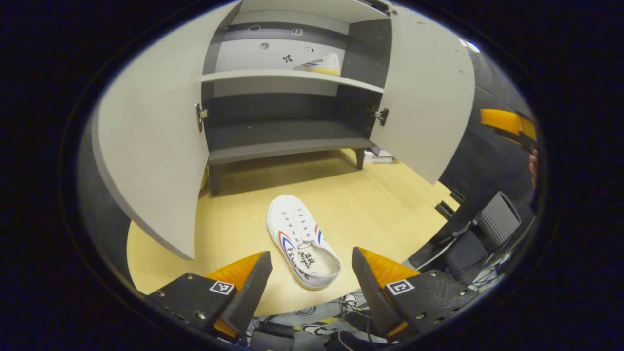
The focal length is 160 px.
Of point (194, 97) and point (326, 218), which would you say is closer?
point (194, 97)

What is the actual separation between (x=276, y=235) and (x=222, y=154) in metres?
0.220

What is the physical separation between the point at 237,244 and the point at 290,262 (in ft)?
0.402

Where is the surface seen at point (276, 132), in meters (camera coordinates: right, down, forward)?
(-0.103, -0.148, 0.429)

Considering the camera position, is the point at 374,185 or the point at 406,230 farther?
the point at 374,185

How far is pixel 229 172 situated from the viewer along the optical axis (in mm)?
432

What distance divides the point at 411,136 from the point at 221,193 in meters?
0.521

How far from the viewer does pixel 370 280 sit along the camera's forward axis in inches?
3.26

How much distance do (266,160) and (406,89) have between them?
1.636 ft

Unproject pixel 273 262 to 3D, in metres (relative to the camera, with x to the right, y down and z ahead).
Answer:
(-0.069, 0.175, 0.236)

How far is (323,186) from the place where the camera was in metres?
0.433

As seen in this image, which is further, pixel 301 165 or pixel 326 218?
pixel 301 165

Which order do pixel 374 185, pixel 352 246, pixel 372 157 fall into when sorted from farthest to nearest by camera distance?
pixel 372 157, pixel 374 185, pixel 352 246

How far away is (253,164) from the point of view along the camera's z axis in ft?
1.585

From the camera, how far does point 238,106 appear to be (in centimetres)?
51.5

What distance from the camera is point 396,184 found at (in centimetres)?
48.1

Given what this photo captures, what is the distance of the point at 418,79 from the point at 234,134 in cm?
52.8

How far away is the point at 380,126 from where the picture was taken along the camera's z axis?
0.407 m

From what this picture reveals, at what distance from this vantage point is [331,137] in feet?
1.424

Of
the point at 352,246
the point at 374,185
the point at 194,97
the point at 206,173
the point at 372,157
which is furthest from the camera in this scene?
the point at 372,157

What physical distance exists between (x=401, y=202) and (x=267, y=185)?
0.395m

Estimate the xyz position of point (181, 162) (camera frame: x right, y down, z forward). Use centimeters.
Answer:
(-16.3, -2.1, 14.3)

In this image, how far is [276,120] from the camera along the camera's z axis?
21.15 inches
